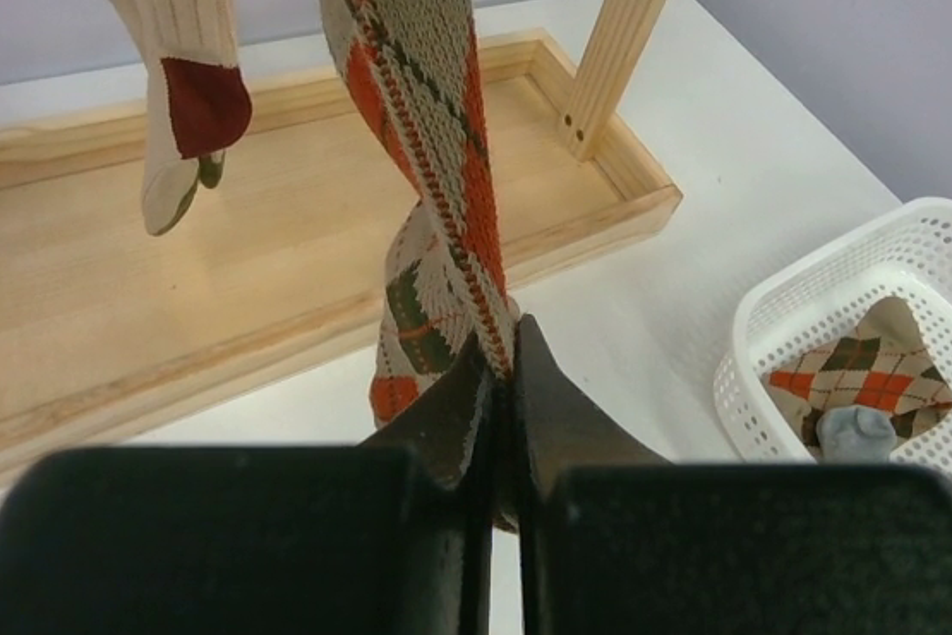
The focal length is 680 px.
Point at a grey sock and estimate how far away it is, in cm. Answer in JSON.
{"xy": [853, 428], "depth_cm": 50.0}
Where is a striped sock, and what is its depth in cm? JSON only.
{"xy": [160, 4], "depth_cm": 24.4}
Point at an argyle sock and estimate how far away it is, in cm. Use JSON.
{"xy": [415, 90], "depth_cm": 10.2}
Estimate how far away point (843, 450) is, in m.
0.490
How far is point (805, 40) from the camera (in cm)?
82.7
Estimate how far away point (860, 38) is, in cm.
77.0
